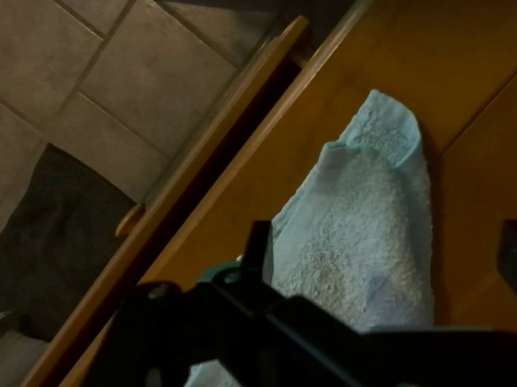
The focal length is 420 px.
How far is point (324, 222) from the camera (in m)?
0.25
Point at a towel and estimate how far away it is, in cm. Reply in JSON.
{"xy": [351, 226], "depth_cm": 24.6}
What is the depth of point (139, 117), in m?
1.20
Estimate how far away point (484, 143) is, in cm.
23.6
